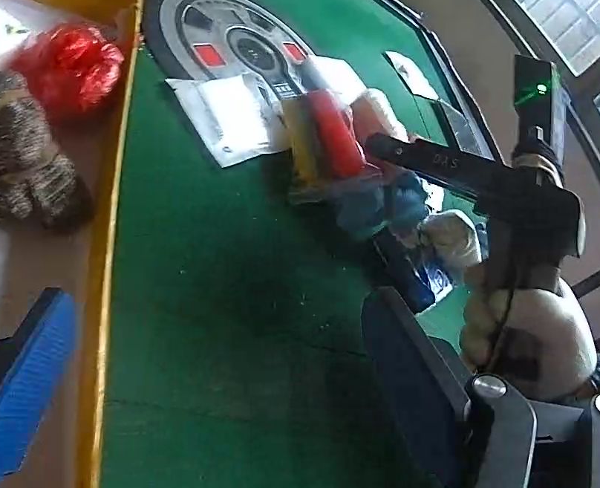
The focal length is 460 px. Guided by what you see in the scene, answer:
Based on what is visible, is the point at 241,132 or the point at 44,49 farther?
the point at 241,132

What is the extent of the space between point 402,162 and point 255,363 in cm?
15.6

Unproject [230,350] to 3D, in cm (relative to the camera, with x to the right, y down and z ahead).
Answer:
(-3.4, 5.5, 23.1)

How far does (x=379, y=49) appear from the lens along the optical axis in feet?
2.005

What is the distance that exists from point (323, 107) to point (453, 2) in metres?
1.644

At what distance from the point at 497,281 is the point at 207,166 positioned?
7.76 inches

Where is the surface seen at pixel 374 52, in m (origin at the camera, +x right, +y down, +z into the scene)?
(0.110, -0.259, 0.591)

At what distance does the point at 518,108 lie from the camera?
256 mm

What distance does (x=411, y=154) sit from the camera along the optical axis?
0.284m

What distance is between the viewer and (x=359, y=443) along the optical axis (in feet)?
0.845

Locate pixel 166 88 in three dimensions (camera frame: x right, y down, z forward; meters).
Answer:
(-0.090, -0.105, 0.290)

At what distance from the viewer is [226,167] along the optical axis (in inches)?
11.52

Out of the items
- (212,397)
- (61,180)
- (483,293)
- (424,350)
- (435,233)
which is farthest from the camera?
(435,233)

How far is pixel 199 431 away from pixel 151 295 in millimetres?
70

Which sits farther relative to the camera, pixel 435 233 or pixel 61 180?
pixel 435 233

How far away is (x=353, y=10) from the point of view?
0.635 m

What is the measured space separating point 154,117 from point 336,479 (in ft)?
0.801

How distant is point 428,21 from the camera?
1.692 m

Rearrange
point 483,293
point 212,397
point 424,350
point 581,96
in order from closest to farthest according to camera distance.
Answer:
point 424,350, point 212,397, point 483,293, point 581,96

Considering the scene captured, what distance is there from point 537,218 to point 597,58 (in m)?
1.474

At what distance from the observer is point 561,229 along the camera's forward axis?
0.748 ft

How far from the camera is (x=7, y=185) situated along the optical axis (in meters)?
0.156

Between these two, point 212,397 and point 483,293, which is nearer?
point 212,397
